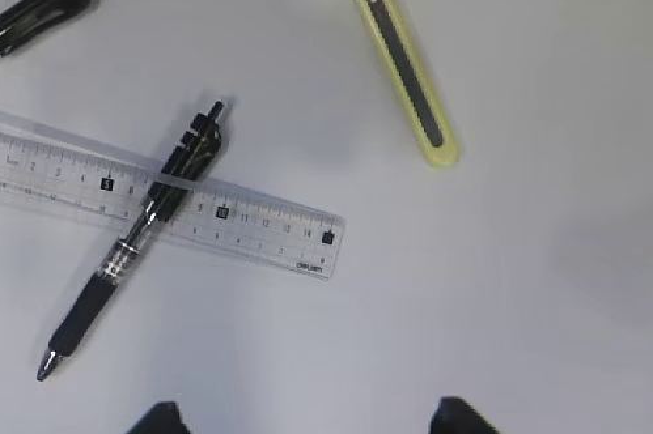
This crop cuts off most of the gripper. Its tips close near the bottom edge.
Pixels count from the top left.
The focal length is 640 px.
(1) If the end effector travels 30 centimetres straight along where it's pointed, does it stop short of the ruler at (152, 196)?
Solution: Nope.
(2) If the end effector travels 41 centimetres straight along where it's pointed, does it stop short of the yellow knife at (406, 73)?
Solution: Nope.
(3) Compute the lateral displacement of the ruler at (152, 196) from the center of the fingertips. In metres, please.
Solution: Left 0.063 metres.
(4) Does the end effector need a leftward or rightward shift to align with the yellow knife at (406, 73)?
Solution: Right.
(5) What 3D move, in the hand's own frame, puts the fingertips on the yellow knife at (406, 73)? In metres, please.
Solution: Right 0.049 metres, up 0.040 metres, forward 0.198 metres.
